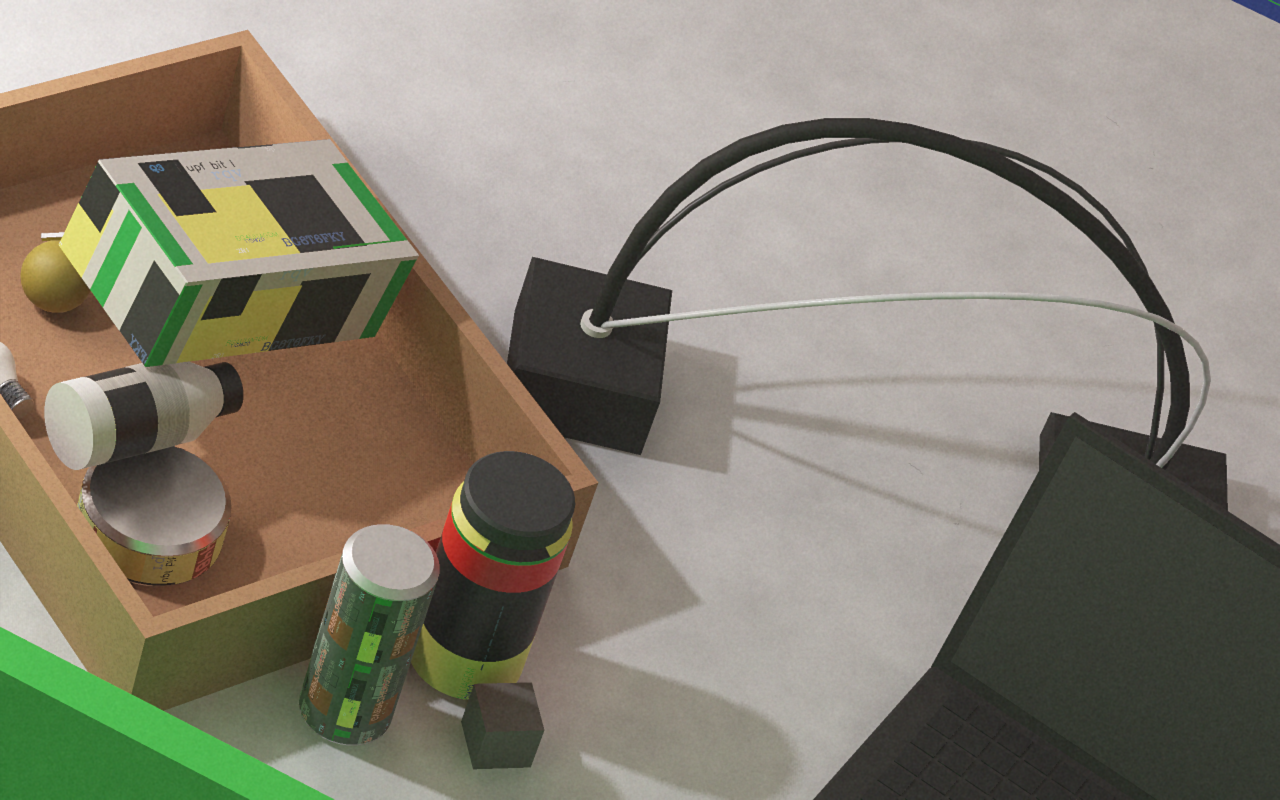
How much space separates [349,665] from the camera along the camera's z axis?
225.7cm

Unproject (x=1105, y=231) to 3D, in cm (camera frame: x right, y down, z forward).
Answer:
(27.1, -9.8, 243.2)

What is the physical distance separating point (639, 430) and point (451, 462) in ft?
0.38

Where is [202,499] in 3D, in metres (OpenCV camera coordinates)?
(-0.247, 0.056, 2.355)

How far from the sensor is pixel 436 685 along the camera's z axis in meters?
2.34

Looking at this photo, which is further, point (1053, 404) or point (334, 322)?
point (1053, 404)

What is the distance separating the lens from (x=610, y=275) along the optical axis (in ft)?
8.12

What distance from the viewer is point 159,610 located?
2.34m

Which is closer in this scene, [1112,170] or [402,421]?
[402,421]

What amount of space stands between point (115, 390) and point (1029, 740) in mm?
565

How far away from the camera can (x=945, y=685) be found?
2434 millimetres

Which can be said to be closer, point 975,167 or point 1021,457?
point 1021,457

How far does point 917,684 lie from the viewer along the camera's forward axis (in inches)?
95.67

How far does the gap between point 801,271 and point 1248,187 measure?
1.174 feet

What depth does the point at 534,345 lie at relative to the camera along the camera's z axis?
2485 millimetres

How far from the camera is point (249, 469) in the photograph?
242.7cm

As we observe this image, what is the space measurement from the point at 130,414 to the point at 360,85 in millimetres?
428
